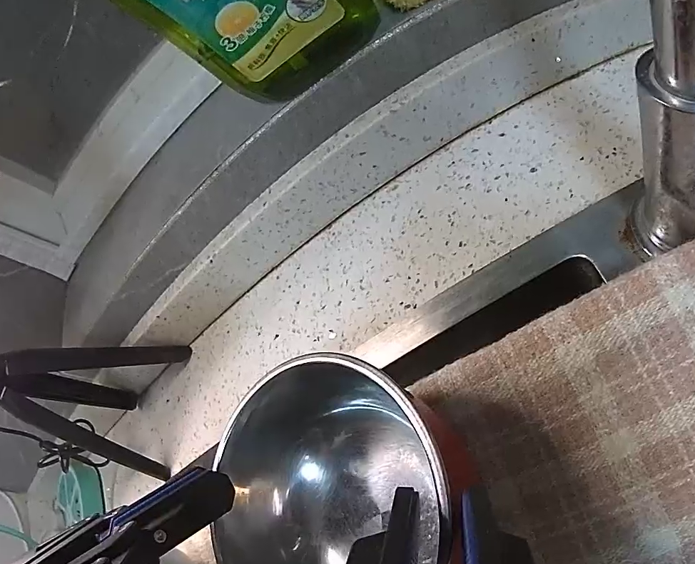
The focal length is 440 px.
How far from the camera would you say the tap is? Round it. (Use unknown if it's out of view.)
About 10 centimeters.
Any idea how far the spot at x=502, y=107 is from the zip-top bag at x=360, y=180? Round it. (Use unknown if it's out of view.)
unknown
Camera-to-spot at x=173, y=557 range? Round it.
About 19 centimeters.
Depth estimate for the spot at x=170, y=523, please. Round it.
About 14 centimeters.
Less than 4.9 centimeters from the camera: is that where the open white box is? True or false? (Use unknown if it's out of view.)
unknown
